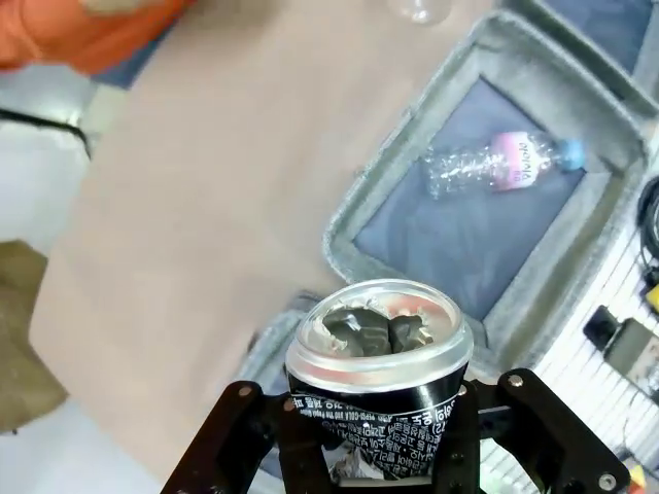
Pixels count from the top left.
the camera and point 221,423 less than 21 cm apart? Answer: Yes
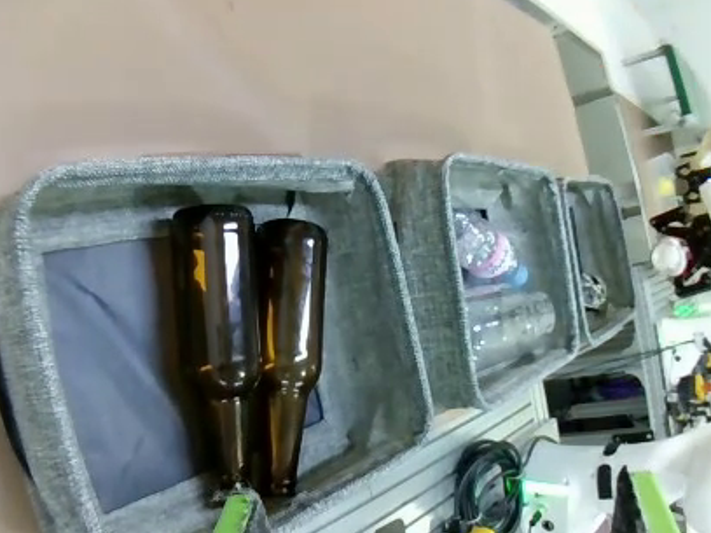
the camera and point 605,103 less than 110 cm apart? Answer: No
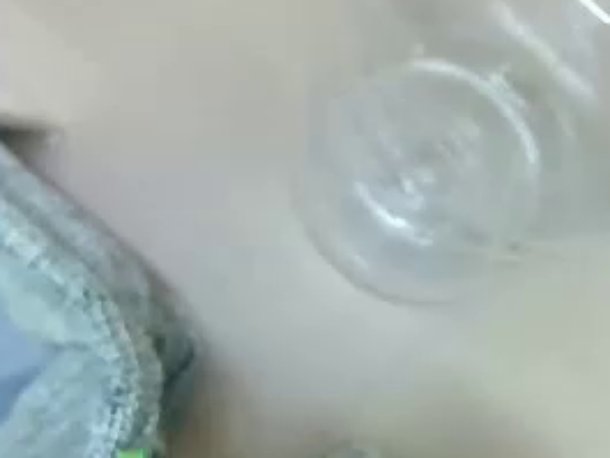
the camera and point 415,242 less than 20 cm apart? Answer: No
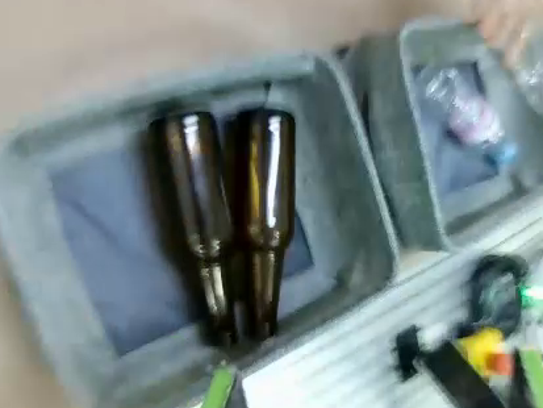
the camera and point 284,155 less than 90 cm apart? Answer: Yes
